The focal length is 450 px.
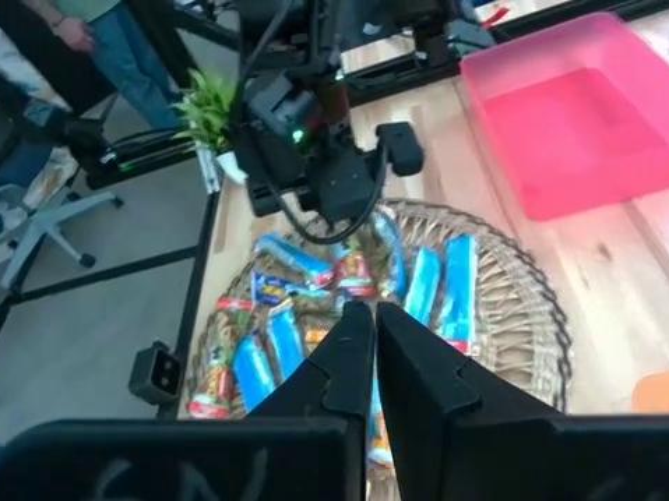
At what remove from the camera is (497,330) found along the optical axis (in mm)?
408

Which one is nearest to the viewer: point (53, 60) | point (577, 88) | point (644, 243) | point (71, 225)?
point (644, 243)

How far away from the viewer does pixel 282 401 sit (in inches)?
2.45

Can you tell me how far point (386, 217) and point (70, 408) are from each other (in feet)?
5.104

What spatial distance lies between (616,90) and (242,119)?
475 mm

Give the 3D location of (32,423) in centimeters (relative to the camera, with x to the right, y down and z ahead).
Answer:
(-105.4, 60.6, 158.2)

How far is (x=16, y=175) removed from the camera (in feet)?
5.729

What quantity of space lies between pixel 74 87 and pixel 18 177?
1.529 metres

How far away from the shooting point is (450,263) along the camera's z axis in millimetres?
443

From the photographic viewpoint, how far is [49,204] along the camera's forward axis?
225.9cm

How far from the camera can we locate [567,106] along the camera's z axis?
1.836ft

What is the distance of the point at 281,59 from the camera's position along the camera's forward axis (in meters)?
0.355

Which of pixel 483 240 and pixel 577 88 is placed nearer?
pixel 483 240

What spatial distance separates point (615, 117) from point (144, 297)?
5.612ft

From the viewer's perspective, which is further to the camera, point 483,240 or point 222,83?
point 222,83

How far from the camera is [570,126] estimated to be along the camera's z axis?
0.538m

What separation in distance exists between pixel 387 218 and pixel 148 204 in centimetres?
197.3

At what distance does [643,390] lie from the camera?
341mm

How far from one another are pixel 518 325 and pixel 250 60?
0.321 meters

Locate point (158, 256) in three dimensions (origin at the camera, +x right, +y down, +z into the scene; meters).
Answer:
(-0.750, 0.024, 1.940)

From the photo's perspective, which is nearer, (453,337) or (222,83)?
(453,337)

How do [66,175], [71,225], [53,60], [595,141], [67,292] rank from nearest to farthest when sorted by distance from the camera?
[595,141], [67,292], [71,225], [66,175], [53,60]

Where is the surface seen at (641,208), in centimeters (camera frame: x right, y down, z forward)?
(30.1, -4.1, 43.9)
